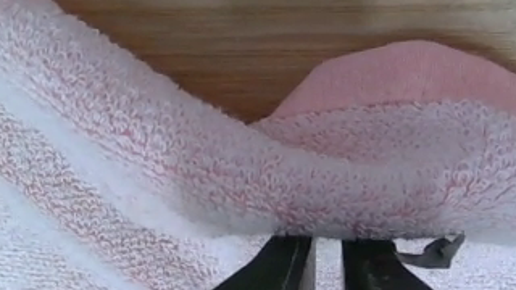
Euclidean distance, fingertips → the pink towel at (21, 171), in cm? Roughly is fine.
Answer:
approx 8 cm
